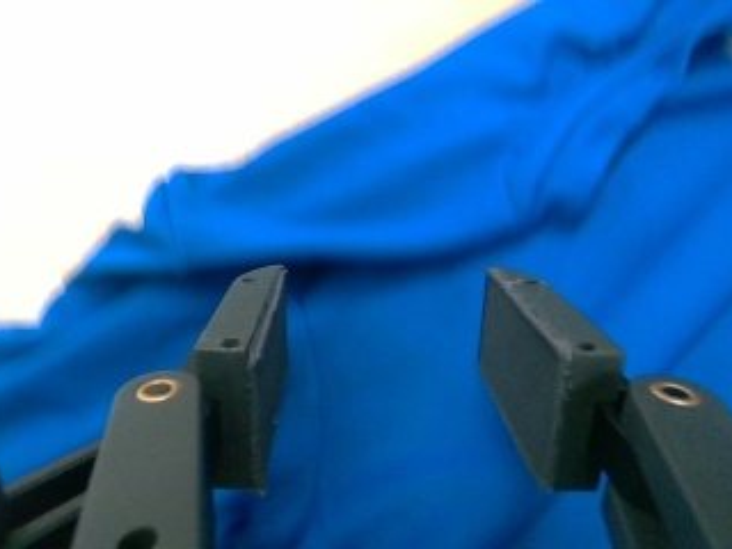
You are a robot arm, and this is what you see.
Tell me the distance from the camera to the spot at pixel (360, 353). [cm]
=> 10.9
Quick check: how far is the spot at pixel (568, 245) from the spot at pixel (634, 518)? [cm]
=> 7.9
Please give distance of the spot at pixel (380, 492) from the spot at pixel (360, 353). [cm]
=> 2.9
What's the depth of the spot at pixel (353, 383) in this frame? [cm]
=> 10.3
Depth reading at the spot at pixel (634, 518)? [cm]
=> 6.3
